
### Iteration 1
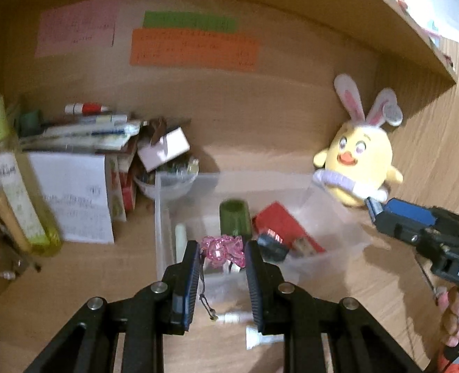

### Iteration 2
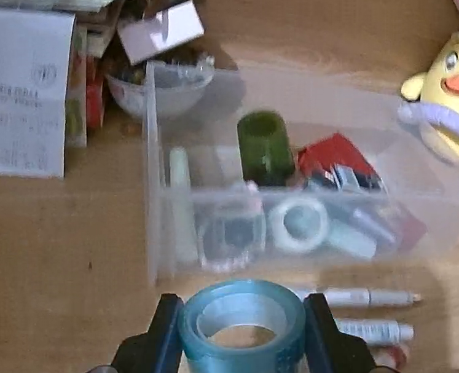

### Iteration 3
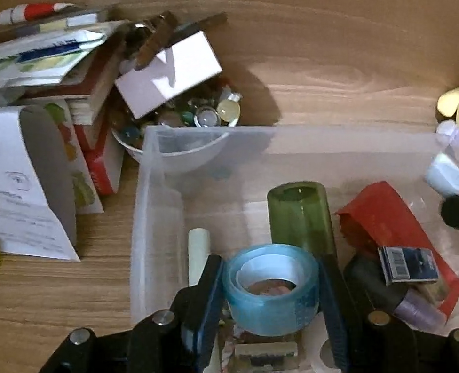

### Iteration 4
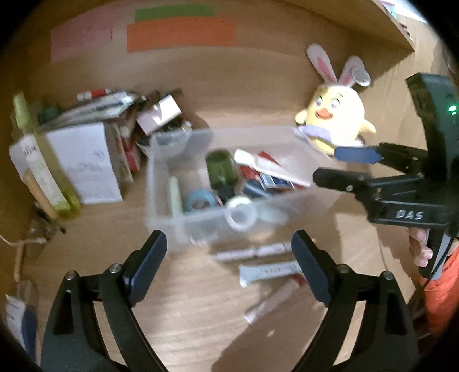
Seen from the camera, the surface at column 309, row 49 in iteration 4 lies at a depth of 0.290 meters.
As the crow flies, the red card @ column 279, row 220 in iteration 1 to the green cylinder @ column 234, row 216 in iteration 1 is 0.079 meters.
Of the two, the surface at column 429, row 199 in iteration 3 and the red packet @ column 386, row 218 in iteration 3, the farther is the surface at column 429, row 199 in iteration 3.
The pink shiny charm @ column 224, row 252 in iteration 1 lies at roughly 0.130 meters from the camera.
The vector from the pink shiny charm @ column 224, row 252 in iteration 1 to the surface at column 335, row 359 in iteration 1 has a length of 0.093 meters.
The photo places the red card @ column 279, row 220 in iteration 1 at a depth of 0.313 meters.
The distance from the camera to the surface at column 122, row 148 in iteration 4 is 0.238 meters.
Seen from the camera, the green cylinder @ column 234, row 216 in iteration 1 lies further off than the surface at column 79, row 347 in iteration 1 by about 0.231 meters.
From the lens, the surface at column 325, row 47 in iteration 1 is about 0.326 meters away.
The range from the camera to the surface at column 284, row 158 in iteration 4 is 0.353 meters.
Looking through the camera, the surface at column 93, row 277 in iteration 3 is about 0.191 meters away.
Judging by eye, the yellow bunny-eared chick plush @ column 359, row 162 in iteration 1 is 0.354 meters from the camera.
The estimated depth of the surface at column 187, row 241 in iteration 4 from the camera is 0.180 meters.
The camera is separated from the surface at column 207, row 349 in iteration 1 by 0.171 meters.
